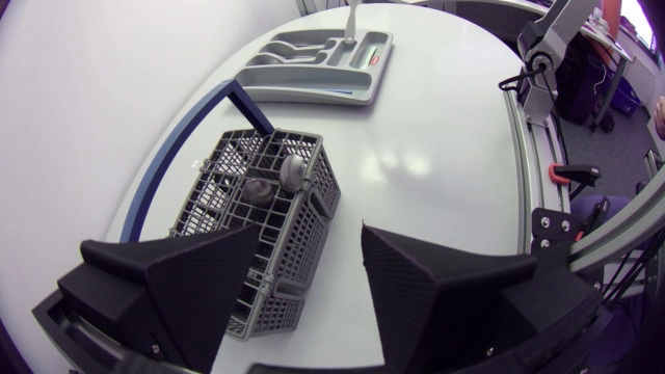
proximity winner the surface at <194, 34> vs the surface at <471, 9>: the surface at <194, 34>
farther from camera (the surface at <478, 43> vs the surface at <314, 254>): the surface at <478, 43>
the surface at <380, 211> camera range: 12 inches
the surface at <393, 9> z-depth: 27 inches
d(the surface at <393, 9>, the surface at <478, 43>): 14 inches
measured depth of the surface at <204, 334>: 2 inches
